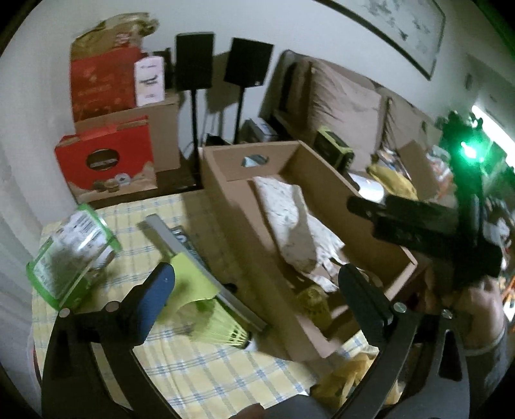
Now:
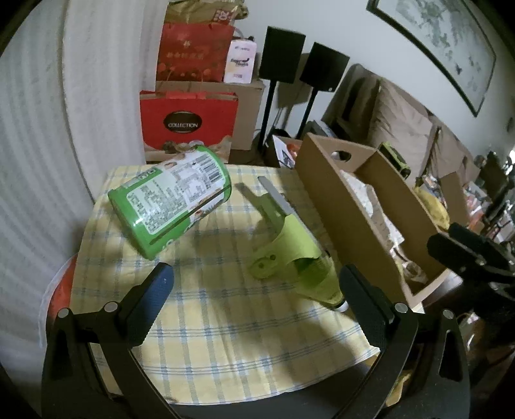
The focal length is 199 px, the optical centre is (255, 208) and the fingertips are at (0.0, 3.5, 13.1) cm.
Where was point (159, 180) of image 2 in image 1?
[51, 250]
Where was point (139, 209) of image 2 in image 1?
[42, 280]
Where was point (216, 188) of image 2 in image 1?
[98, 245]
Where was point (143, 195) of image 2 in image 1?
[42, 267]
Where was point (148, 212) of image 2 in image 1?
[49, 281]
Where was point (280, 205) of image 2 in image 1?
[169, 244]
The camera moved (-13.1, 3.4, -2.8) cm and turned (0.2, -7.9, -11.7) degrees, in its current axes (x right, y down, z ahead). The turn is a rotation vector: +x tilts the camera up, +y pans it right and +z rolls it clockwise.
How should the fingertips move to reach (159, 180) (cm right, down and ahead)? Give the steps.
Match in image 1: (51, 250)
Lens distortion: too large to triangulate
Estimated depth ≈ 20.6 cm
Right of the camera ≈ -11.0 cm
Down from the camera ≈ -3.2 cm
Offset = (right, down, depth) - fingertips = (-11.0, -3.2, 20.6) - (0.0, 3.5, 13.1) = (-11.0, -6.7, 7.5) cm
Would closing now pinch that exact spot? no
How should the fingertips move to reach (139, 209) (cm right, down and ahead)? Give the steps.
Match in image 1: (42, 280)
Lens distortion: too large to triangulate
Estimated depth ≈ 18.1 cm
Right of the camera ≈ -12.1 cm
Down from the camera ≈ 0.1 cm
Offset = (right, down, depth) - fingertips = (-12.1, 0.1, 18.1) - (0.0, 3.5, 13.1) = (-12.1, -3.4, 5.0) cm
Would closing now pinch that exact spot? no
